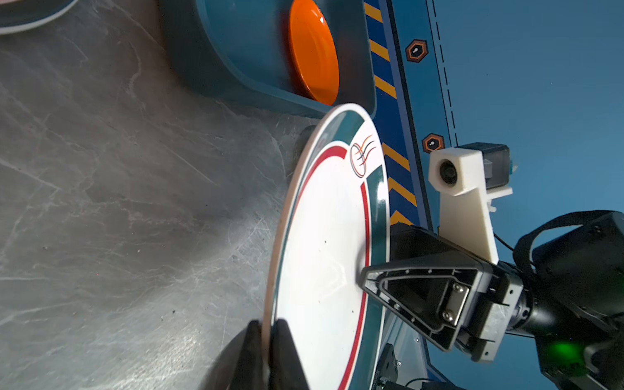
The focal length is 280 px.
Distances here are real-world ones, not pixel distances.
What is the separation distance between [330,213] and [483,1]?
0.626 meters

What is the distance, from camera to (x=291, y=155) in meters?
0.369

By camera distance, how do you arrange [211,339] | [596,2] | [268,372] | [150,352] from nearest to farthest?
[268,372] < [150,352] < [211,339] < [596,2]

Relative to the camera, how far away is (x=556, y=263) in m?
0.254

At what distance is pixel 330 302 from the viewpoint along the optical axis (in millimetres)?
177

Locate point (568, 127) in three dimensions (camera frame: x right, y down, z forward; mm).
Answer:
(455, -117, 580)

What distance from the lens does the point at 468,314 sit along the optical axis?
22.3 centimetres

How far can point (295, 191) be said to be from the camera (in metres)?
0.100

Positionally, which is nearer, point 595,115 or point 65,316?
point 65,316

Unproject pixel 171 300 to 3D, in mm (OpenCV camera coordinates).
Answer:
(-113, 78, 211)

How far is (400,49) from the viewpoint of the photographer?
2.151 feet

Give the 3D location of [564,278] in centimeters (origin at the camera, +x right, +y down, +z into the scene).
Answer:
(18.7, 5.7, 24.9)

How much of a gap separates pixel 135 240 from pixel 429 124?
0.647 metres

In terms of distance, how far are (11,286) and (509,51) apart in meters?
0.761

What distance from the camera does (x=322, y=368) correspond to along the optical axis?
0.164 meters

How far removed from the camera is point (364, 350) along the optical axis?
215 mm

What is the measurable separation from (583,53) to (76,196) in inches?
29.76

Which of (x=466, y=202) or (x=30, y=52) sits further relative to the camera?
(x=466, y=202)

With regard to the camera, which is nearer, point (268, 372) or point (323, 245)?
point (268, 372)

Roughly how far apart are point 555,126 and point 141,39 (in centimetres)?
69.6

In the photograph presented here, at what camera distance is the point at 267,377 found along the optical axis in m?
0.072

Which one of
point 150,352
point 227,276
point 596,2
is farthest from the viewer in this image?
point 596,2

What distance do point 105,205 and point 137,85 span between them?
91 millimetres
